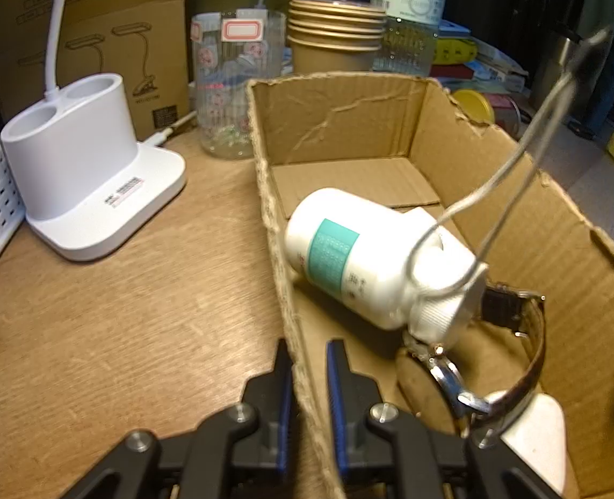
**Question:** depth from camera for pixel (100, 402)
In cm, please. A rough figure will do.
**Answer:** Approx. 11cm.

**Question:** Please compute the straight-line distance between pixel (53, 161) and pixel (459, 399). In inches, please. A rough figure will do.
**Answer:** Approx. 9in.

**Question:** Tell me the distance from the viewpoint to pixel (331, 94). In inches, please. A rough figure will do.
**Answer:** Approx. 8in.

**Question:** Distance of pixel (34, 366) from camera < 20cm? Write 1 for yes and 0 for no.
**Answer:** 1

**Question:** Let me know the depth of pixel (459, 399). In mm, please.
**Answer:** Approx. 82mm.

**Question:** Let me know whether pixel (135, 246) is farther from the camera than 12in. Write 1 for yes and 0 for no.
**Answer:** 0

